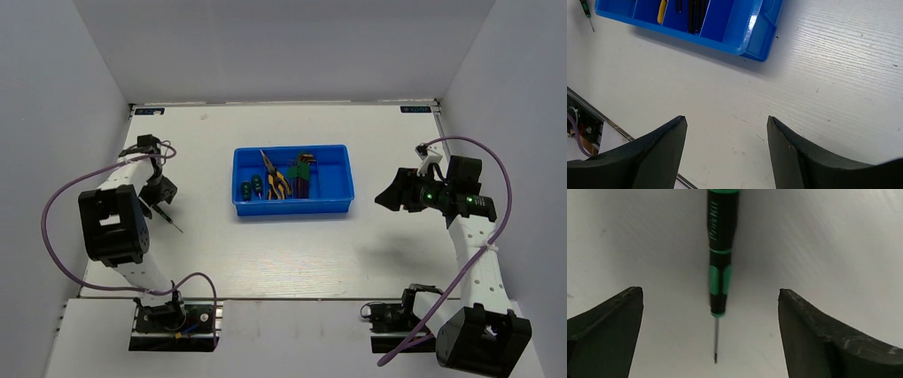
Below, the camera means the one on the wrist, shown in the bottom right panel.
(1) How far ahead, along the approach direction, is the screwdriver @ 721,245 from the gripper fingers?
Solution: ~3.0 cm.
(2) What's the horizontal offset of the screwdriver @ 721,245 from the tool tip in this view?
Solution: Right by 0.6 cm.
